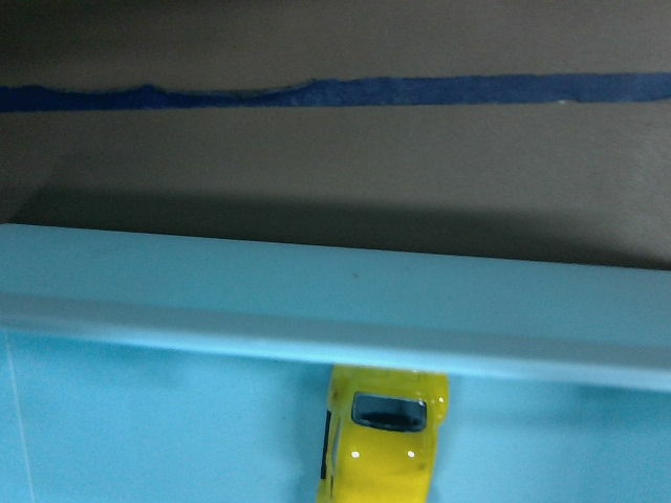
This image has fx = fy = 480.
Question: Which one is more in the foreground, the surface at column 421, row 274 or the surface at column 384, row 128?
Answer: the surface at column 421, row 274

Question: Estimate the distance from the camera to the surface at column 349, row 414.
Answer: ~17.4 centimetres

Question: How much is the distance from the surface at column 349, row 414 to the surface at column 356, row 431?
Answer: ~0.6 centimetres

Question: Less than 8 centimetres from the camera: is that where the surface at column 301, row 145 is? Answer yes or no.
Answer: no

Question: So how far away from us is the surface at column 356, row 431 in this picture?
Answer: ~17.2 centimetres

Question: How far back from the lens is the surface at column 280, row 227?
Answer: ~19.6 centimetres

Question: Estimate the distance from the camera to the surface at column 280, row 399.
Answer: ~21.4 centimetres

